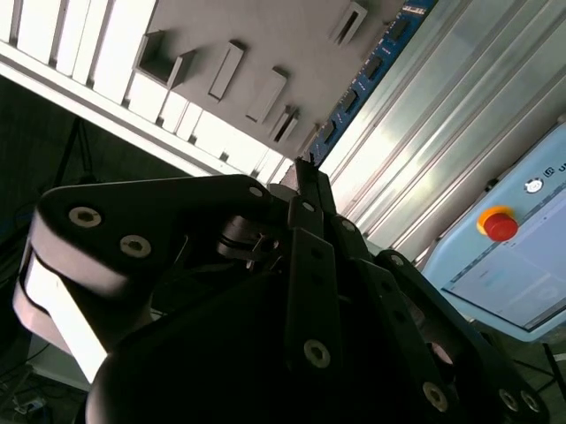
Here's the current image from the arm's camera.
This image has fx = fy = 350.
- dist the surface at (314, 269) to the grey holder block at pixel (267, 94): 28.8 cm
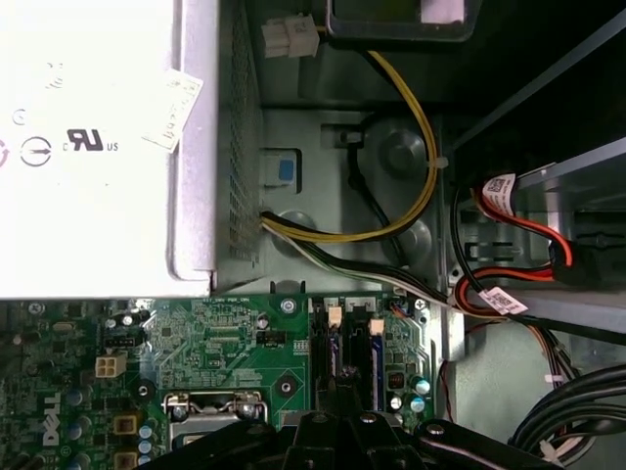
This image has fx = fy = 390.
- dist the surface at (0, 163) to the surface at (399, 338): 19.1 cm
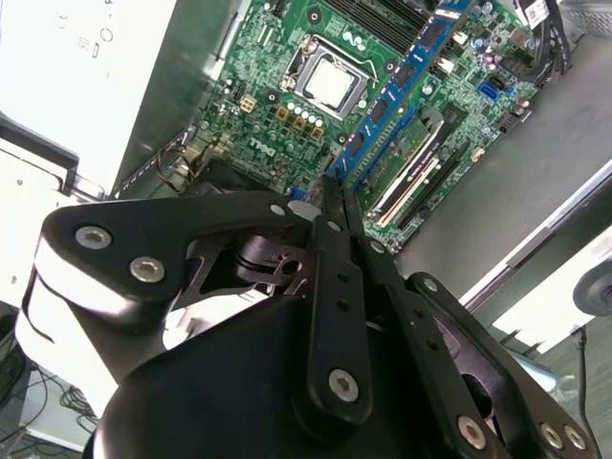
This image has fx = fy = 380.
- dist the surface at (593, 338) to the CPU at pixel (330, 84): 45.1 cm
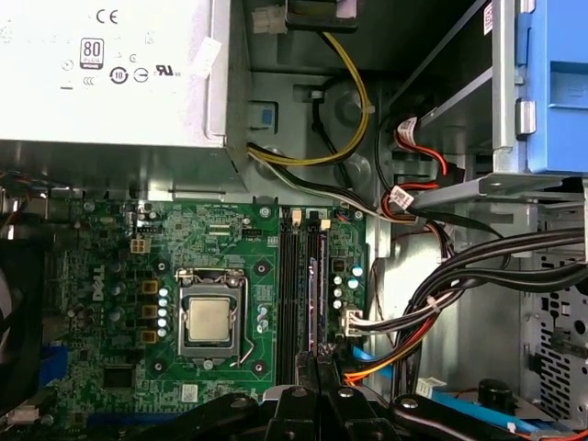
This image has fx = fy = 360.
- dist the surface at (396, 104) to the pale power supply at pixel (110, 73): 20.6 cm
